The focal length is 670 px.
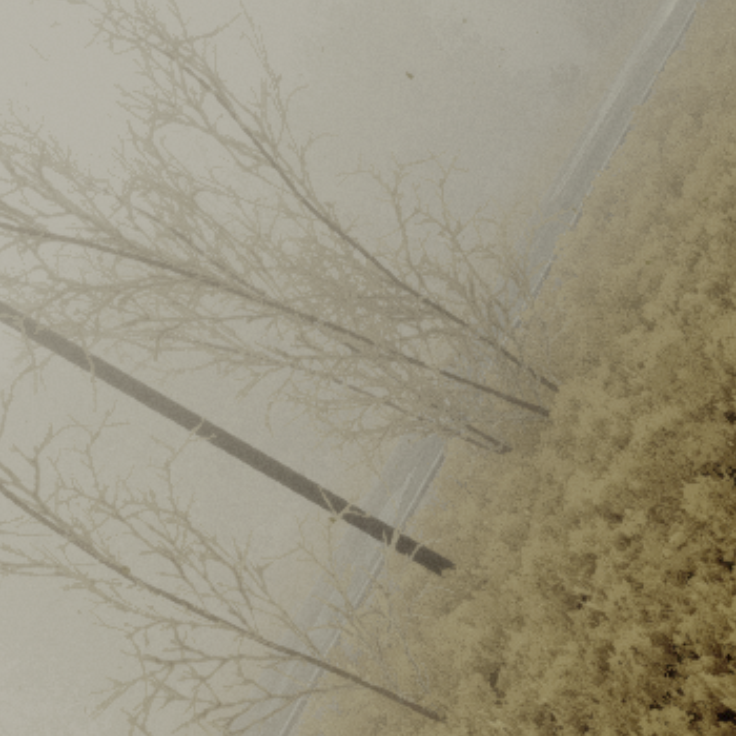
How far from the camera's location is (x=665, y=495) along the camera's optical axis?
20.9 feet

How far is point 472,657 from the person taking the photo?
8578mm

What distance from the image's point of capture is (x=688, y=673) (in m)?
4.92

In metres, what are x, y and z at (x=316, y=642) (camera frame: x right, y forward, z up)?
(-1.22, 16.93, -6.95)

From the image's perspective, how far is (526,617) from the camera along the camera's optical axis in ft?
24.6

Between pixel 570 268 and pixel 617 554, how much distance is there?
1034 centimetres

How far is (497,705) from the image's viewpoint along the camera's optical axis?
7512 millimetres

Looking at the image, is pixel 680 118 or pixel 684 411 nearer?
pixel 684 411

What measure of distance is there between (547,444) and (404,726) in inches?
190

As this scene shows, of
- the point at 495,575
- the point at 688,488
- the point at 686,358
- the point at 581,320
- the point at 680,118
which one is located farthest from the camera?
the point at 680,118

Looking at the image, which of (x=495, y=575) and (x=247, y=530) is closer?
(x=495, y=575)

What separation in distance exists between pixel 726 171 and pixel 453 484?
7425 mm

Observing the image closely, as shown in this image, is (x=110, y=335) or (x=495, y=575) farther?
(x=110, y=335)

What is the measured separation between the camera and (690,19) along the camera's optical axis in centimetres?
2083

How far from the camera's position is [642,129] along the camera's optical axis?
16.8 meters

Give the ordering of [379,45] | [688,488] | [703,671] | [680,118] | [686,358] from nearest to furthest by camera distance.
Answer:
[703,671], [688,488], [686,358], [680,118], [379,45]

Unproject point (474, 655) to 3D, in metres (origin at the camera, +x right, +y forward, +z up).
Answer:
(1.38, 8.30, -3.70)

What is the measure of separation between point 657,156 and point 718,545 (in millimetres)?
11859
